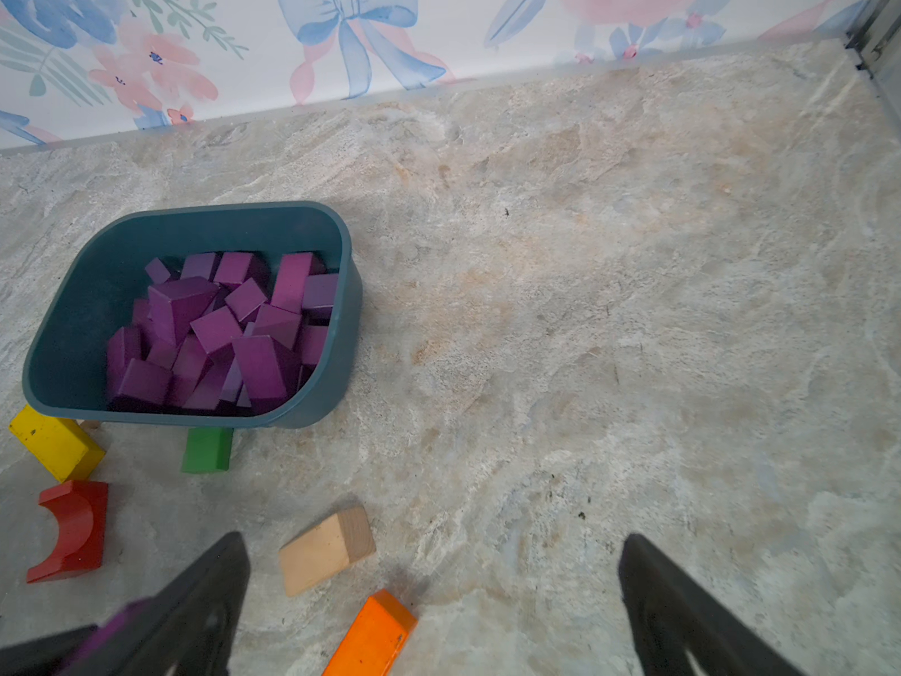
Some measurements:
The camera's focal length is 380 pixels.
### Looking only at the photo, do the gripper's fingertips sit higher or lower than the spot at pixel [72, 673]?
Higher.

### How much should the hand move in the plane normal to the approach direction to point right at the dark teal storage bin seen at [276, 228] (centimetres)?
13.8 centimetres to the left, then 2.3 centimetres up.

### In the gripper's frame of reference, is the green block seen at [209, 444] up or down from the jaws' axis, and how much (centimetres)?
11.5 centimetres down.

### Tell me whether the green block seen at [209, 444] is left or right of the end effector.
Left.

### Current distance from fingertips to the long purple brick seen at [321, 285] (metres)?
0.252 metres.

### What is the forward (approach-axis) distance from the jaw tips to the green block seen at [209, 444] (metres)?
0.167 metres.

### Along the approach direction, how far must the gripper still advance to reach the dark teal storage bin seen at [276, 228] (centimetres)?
25.2 centimetres.

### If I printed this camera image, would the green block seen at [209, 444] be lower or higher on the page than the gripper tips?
Higher.

